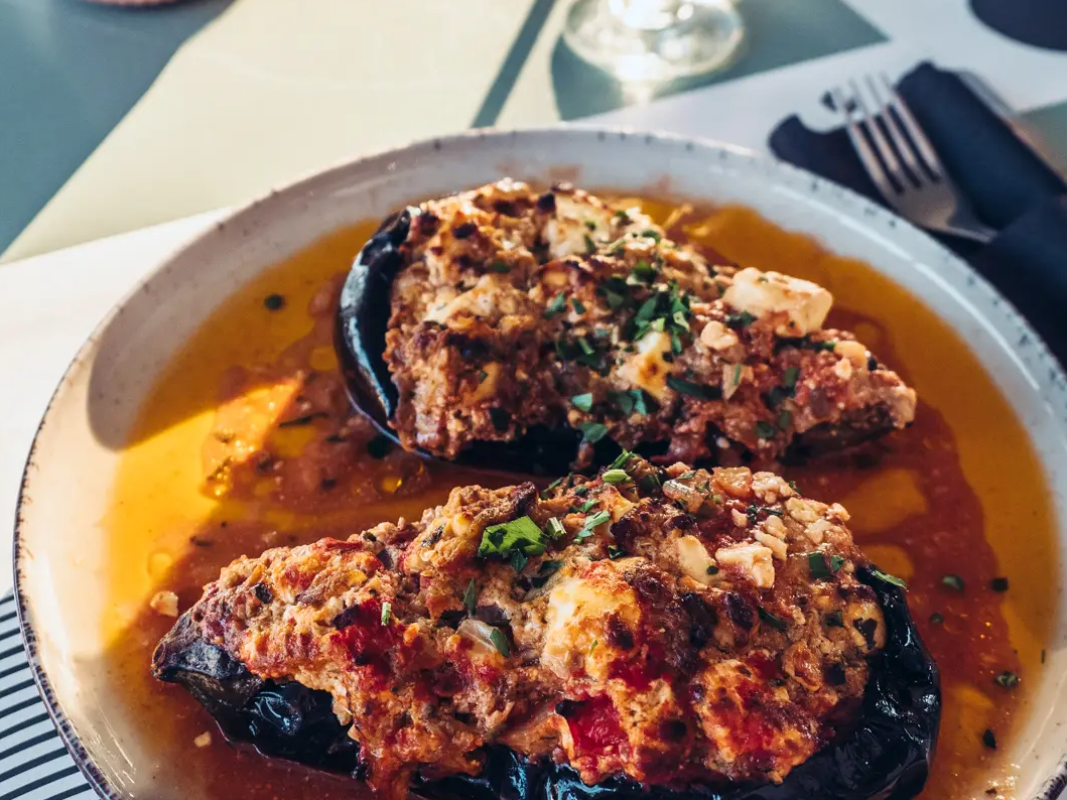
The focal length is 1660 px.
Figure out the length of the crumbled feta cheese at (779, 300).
That's around 2.5 centimeters.
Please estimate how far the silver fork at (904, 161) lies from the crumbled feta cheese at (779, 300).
roughly 11.7 centimeters
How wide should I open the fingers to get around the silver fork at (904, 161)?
Maybe 2.2 centimeters.
